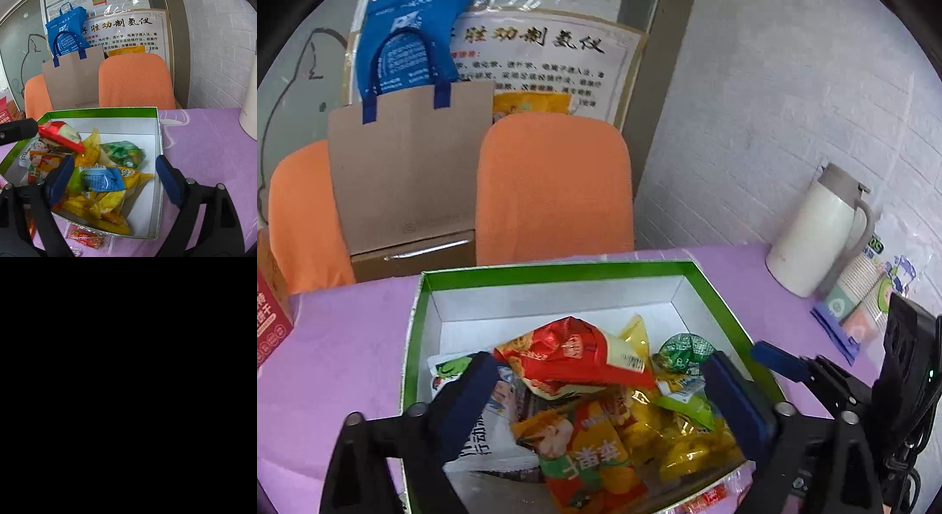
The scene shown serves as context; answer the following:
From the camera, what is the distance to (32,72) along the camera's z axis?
2.740 feet

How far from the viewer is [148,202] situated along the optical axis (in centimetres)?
15.0

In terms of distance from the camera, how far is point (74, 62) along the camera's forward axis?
569mm

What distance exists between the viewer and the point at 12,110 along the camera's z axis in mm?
327

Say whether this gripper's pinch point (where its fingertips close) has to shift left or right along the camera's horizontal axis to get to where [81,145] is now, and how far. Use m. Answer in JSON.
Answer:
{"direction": "left", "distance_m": 0.059}

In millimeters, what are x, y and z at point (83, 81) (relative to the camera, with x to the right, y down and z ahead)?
(-258, -276, 638)

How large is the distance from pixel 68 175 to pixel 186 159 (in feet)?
0.635

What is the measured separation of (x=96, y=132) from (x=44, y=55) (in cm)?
110.1

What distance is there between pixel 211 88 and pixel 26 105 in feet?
4.348

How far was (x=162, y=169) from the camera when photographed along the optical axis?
0.316 ft

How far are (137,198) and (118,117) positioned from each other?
16.0cm

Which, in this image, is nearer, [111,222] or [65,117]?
[111,222]

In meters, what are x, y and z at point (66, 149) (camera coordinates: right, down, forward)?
(-0.101, 0.035, 0.178)

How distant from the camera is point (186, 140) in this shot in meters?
0.239

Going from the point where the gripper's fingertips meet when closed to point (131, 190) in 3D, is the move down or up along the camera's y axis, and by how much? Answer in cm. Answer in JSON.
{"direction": "down", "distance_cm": 4.5}

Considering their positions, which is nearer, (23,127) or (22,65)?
(23,127)

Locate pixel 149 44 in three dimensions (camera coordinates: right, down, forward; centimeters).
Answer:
(16.3, -58.5, 69.4)

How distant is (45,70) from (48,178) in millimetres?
797

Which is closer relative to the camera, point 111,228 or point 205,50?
point 111,228

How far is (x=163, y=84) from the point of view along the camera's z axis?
53.2 centimetres

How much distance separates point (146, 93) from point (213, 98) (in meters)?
0.390

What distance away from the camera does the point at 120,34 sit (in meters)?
0.651

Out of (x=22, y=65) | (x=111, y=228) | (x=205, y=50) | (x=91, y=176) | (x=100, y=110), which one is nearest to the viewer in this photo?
(x=111, y=228)

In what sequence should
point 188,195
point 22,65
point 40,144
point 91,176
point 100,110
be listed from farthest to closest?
point 22,65, point 100,110, point 40,144, point 91,176, point 188,195

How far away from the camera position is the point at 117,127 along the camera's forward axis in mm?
265

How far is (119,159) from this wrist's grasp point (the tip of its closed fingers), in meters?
0.042

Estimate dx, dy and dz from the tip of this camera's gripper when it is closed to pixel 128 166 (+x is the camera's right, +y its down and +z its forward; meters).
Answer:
(0.014, 0.022, 0.037)
